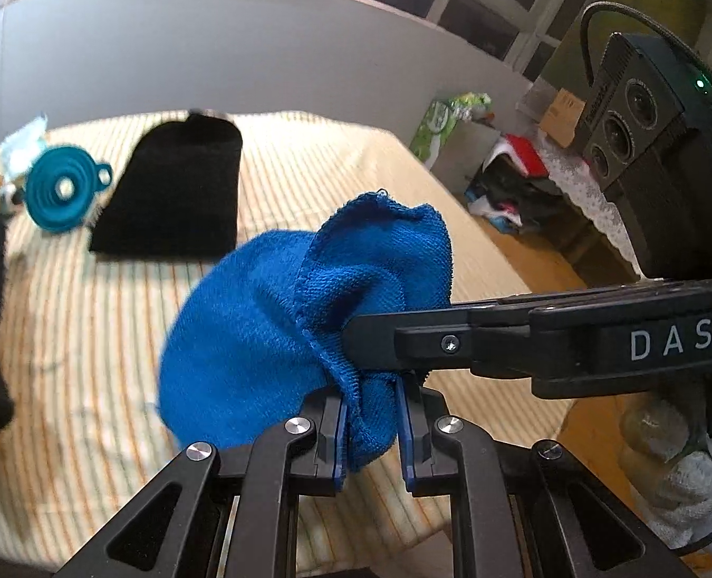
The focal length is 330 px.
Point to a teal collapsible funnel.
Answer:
(61, 190)

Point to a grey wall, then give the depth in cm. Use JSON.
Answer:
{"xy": [222, 50], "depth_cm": 44.2}

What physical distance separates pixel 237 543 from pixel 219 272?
0.109 m

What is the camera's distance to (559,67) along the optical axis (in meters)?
0.696

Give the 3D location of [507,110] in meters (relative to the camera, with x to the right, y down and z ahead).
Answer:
(0.473, -0.566, 0.837)

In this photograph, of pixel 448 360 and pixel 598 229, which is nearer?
pixel 448 360

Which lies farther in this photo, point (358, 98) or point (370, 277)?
point (358, 98)

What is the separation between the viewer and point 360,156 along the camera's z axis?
1.213 feet

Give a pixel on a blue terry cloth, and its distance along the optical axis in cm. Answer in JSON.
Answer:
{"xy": [296, 319], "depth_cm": 10.2}

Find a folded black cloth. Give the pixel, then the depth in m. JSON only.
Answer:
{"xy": [175, 198], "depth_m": 0.190}

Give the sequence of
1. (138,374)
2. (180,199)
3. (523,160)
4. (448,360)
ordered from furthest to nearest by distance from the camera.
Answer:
1. (523,160)
2. (180,199)
3. (138,374)
4. (448,360)

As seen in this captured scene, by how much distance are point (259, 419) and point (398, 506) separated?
9.8 cm

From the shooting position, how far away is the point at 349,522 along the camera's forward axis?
13.2 centimetres

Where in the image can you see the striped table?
[90,351]

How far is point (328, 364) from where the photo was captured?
9.8 cm

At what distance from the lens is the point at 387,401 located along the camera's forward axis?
0.102 m

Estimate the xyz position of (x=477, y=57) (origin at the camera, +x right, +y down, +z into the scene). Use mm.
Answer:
(305, -603, 646)

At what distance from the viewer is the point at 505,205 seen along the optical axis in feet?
2.808

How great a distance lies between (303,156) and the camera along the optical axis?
326mm

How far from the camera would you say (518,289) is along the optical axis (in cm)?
31.3

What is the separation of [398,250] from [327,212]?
0.565 ft

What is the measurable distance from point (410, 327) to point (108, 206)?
21.5cm
